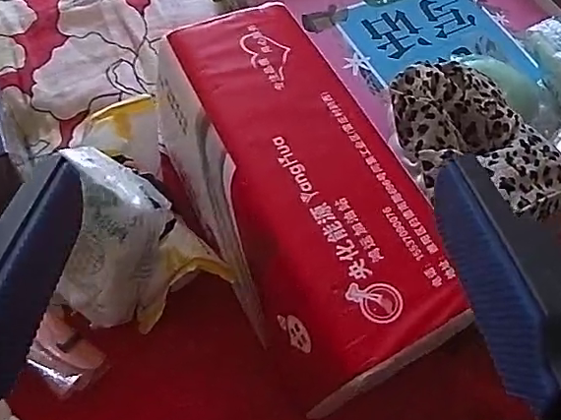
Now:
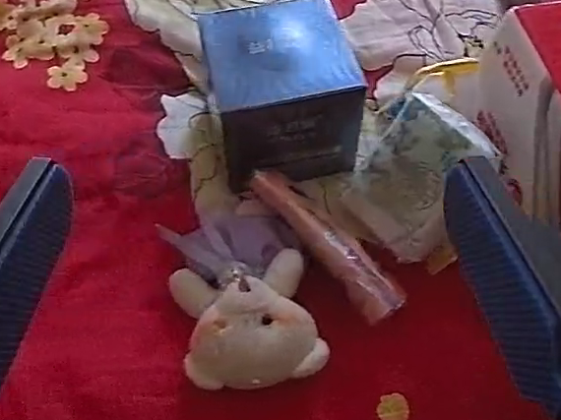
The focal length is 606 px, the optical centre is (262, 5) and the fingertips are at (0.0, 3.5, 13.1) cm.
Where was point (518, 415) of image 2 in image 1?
out of view
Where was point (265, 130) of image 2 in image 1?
out of view
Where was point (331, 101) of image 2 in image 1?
out of view
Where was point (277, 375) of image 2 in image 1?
out of view
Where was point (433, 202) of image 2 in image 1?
[101, 264]
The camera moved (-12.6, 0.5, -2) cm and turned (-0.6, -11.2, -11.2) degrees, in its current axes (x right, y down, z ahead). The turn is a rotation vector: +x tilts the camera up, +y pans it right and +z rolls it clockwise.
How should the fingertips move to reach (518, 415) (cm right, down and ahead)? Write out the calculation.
Same point in image 1: out of view, so can't triangulate
Depth: about 23.1 cm
Right of the camera: about 12.7 cm
Down from the camera: about 20.4 cm
From the fingertips = (right, down, depth) - fingertips = (12.7, 20.4, 23.1) - (0.0, 3.5, 13.1) = (12.7, 16.9, 10.0) cm
Between the fingers? no
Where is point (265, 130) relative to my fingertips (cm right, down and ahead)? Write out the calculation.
Same point in image 1: out of view, so can't triangulate
Depth: about 29.3 cm
Right of the camera = (x - centre x) * depth / focal length = (265 - 262) * 29.3 / 606 = 0.1 cm
Down from the camera = (y - centre y) * depth / focal length = (130 - 5) * 29.3 / 606 = 6.0 cm
From the fingertips = (right, down, depth) - fingertips = (0.1, 6.0, 29.3) - (0.0, 3.5, 13.1) = (0.1, 2.5, 16.2) cm
Between the fingers? no
